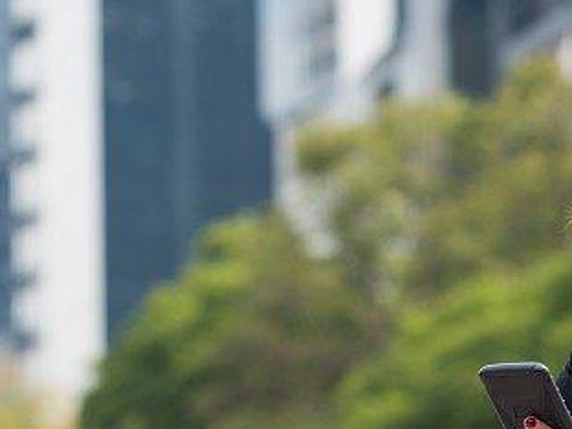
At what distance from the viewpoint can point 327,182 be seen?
130 ft

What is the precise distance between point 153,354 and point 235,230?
2836 mm

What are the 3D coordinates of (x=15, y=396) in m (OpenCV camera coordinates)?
(-8.34, 5.64, 72.96)

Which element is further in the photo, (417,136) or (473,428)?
(417,136)

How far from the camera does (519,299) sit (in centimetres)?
2914

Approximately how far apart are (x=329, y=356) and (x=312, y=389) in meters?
0.61

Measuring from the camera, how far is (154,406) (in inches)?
1664

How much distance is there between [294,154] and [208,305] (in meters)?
4.87

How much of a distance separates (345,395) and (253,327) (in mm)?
6418

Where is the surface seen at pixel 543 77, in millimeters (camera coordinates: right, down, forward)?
(4457, -2369, 40311)

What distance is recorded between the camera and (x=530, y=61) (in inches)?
1640

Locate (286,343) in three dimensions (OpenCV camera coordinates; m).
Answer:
(0.02, 2.11, 38.23)

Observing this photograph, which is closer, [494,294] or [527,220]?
[494,294]

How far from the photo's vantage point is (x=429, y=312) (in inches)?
1301

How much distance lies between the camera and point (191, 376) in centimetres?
4157

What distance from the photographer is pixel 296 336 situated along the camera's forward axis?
127ft

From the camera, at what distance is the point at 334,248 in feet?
130

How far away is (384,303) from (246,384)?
2.66 m

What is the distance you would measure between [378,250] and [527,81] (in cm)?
429

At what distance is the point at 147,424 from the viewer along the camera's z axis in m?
42.2

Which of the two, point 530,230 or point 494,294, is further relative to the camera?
point 530,230
